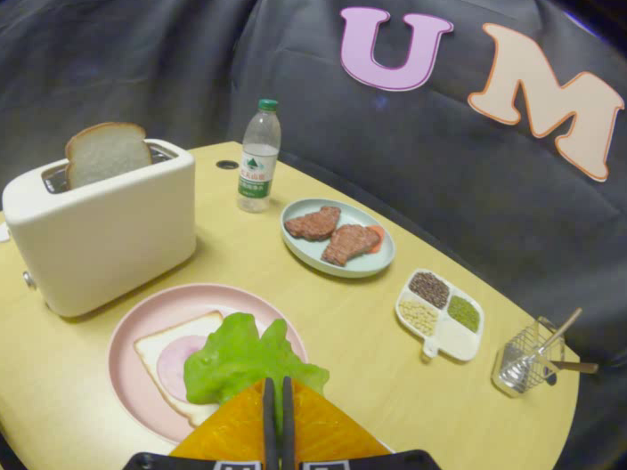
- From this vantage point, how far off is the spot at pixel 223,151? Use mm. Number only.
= 754
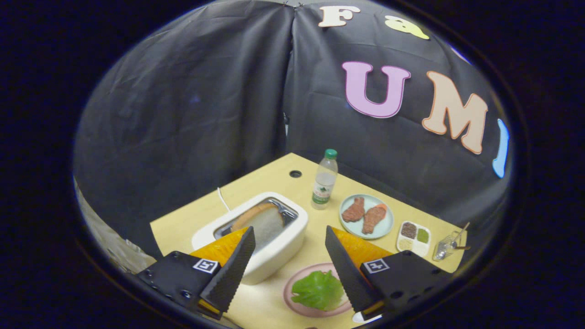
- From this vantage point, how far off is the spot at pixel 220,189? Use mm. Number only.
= 548
